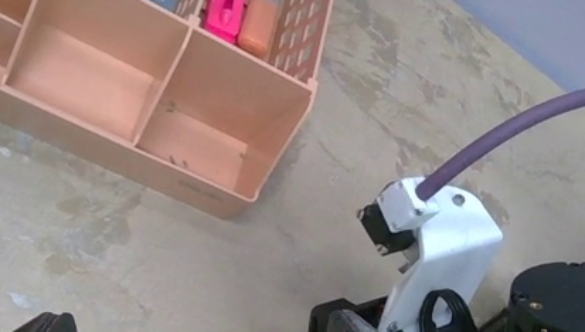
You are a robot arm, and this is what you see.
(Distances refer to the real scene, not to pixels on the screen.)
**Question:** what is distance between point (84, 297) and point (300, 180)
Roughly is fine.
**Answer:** Around 7 inches.

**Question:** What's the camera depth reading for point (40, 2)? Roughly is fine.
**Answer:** Around 13 inches.

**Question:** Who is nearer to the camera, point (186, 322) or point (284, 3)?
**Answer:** Point (186, 322).

